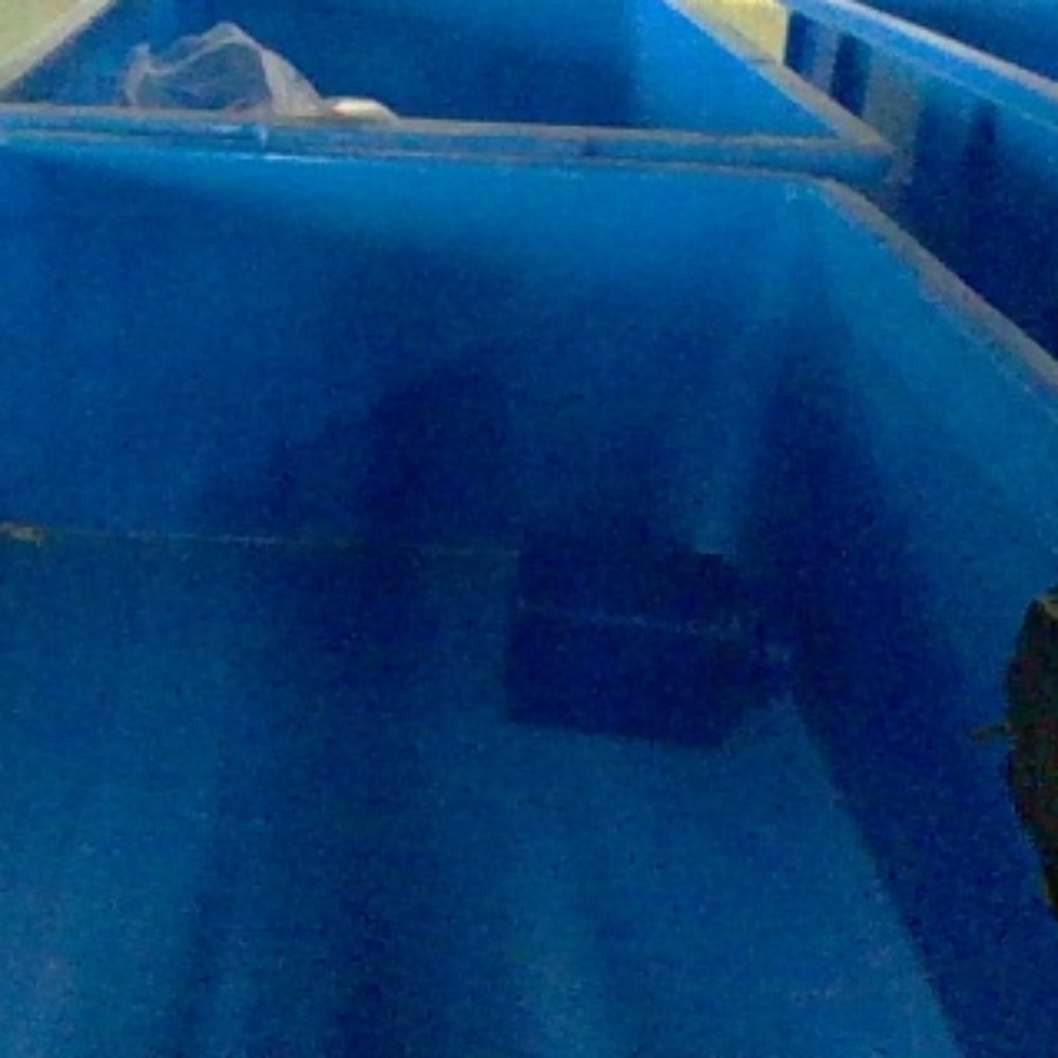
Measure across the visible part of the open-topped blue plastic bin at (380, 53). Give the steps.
True size ≈ 34.3 cm
Edges: (53, 32), (798, 82)
Size in the image = √((798 − 53)² + (82 − 32)²) = 747 px
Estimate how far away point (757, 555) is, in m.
0.471
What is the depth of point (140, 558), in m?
0.500
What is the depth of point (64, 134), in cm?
47.2
